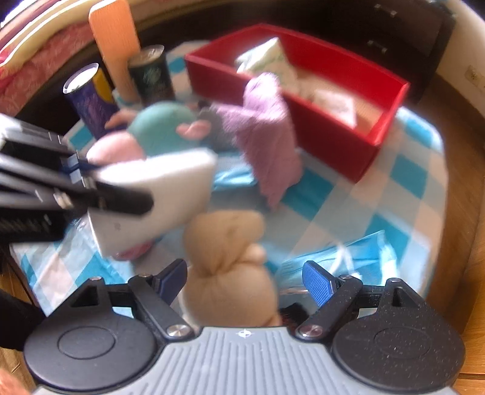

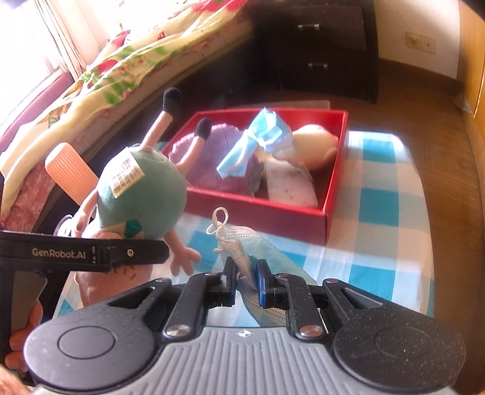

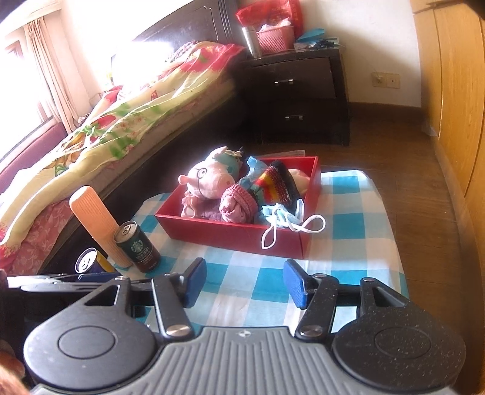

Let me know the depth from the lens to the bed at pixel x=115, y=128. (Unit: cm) 63.5 centimeters.
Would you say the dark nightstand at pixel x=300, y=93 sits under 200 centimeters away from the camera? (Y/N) Y
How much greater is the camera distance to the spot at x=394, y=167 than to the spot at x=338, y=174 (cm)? I'd say 35.3 centimeters.
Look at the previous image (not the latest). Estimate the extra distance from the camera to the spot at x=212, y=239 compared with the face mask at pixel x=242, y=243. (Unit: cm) Looks like 17.8 centimeters.
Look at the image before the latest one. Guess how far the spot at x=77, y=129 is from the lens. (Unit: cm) It's 42.5 centimeters away.
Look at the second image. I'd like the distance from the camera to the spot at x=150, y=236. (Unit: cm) I'd say 16.4 centimeters.
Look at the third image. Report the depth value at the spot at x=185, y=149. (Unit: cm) It's roughly 85.8 centimeters from the lens.
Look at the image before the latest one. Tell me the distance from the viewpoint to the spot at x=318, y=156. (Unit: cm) About 26.2 centimeters.
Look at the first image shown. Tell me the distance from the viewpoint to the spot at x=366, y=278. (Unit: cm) It's roughly 18.0 centimeters from the lens.
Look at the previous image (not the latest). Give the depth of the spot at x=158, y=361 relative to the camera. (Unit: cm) 4.3 centimeters.
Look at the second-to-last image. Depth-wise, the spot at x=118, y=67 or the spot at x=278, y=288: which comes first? That would be the spot at x=278, y=288.
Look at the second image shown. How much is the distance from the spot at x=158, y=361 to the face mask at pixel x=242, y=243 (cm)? Straight line: 9.6 centimeters.
